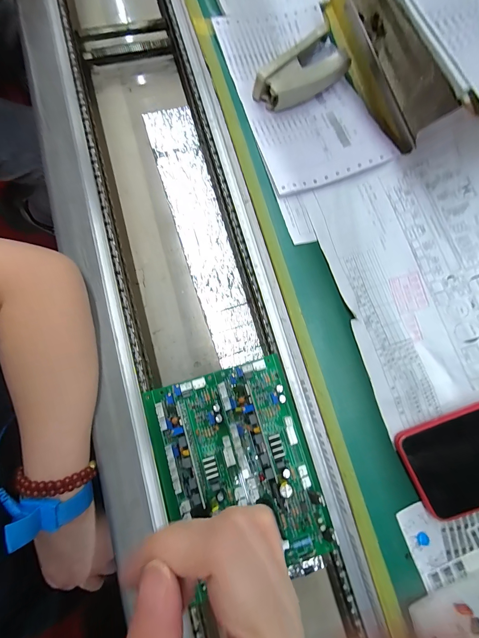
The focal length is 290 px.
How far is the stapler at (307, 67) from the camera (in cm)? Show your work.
Edges: (257, 102), (335, 45)
Actual span ≈ 10.9 cm
Span in pixels = √((335 - 257)² + (102 - 45)²) = 97 px
Distance from the camera = focal length × actual span / span in pixels = 290 × 10.9 / 97 = 32.6 cm
